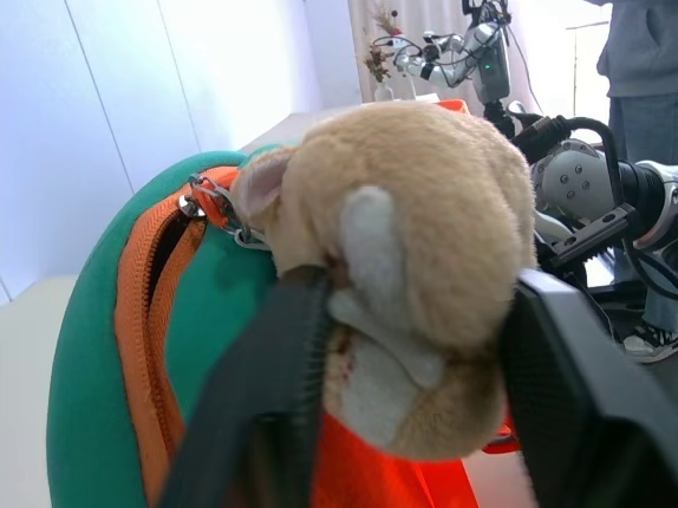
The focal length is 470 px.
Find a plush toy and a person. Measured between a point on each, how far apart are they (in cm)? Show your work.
Plush toy: pixel (414, 219), depth ≈ 8.0 cm
Person: pixel (662, 32), depth ≈ 100.5 cm
Gap across the image ≈ 76.9 cm
Depth gap = 100.5 - 8.0 = 92.5 cm
Total distance = √(gap across the image² + depth gap²) = √(76.9² + 92.5²) = 120.3 cm
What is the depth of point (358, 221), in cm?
8.3
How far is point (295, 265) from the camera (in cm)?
9.4
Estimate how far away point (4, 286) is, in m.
0.652
